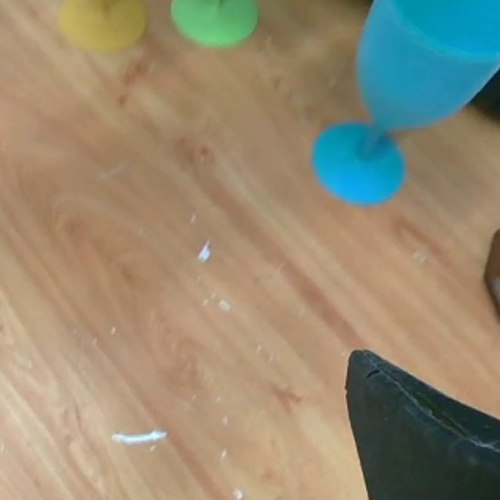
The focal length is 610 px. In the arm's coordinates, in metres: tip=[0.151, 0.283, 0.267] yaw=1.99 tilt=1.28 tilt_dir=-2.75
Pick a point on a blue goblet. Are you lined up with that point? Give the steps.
Blue goblet: at (452, 14)
Spot straight below the gripper: (148, 477)
Gap right in the image ≈ 0.174 m
Gap up in the image ≈ 0.253 m
Image right, in the arm's axes = (cos(yaw), sin(yaw)) = (cos(1.99), sin(1.99)) = (-0.407, 0.913)
Image up, in the arm's axes = (-sin(yaw), cos(yaw)) = (-0.913, -0.407)
Move = gap right · image right + gap up · image up = 0.174 · (-0.407, 0.913) + 0.253 · (-0.913, -0.407) = (-0.302, 0.056) m
Target = tip + move = (0.151, 0.283) + (-0.302, 0.056) = (-0.151, 0.339) m
Length of the move = √((-0.302)² + 0.056²) = 0.307 m
Lined up (within 0.02 m)? 0.307 ≥ 0.02, so no
